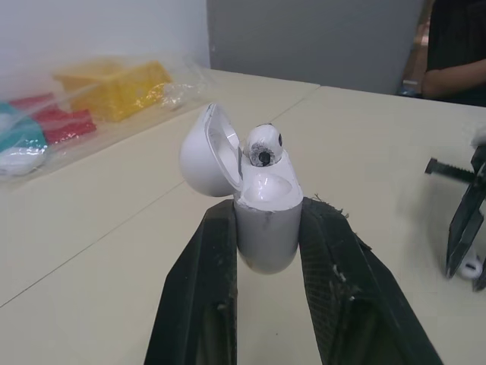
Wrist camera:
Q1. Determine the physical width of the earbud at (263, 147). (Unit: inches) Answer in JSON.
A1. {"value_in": 0.4}

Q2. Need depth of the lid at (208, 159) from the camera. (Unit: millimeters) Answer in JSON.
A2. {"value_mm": 81}

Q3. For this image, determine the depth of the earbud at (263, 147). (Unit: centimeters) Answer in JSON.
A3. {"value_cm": 9.0}

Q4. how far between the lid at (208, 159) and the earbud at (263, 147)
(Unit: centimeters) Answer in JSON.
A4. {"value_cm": 1.8}

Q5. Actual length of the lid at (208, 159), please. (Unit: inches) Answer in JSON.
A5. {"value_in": 1.1}

